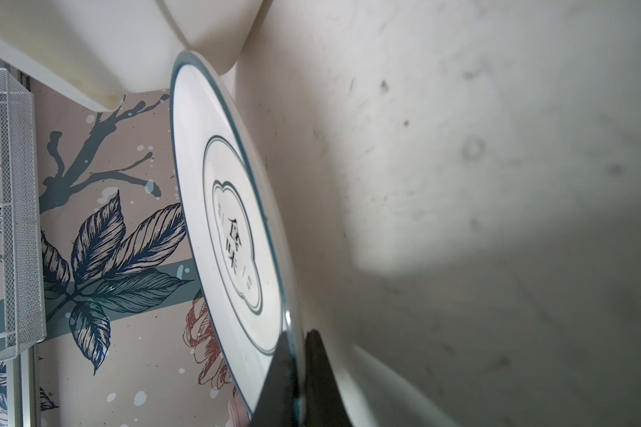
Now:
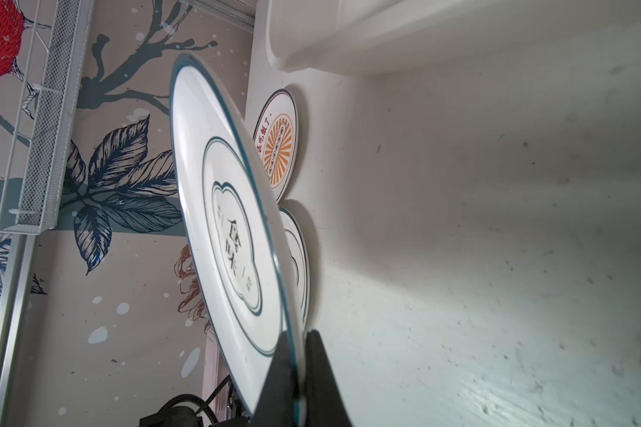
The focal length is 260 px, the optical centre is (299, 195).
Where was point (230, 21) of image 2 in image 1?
hidden
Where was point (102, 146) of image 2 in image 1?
[80, 238]
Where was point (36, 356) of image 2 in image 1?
out of view
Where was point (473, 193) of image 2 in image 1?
[347, 214]
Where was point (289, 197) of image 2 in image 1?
hidden
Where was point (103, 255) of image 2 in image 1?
[106, 349]
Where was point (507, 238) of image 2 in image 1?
[413, 314]
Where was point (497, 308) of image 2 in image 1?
out of view
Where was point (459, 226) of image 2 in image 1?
[350, 283]
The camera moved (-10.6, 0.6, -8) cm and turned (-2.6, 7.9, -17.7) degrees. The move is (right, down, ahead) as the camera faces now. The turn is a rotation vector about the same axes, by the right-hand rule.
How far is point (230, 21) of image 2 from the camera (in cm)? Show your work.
Match in image 1: hidden, so can't triangulate
Depth ~ 67.4 cm
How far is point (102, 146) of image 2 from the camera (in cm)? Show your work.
Match in image 1: (80, 238)
Lens distortion: small
With the camera's turn undone = (80, 238) rotated by (2.6, -7.9, 17.7) degrees = (9, 147)
Disparity in x = 9 - 102 = -93 px
Pixels from centre = 9 - 299 = -290 px
Depth = (focal length * move right - pixels from centre * move ahead) / disparity = (260 * (-10.6) - (-290) * (-8)) / (-93) = (-2756 - 2320) / (-93) = -5076 / (-93) = 54.6 cm
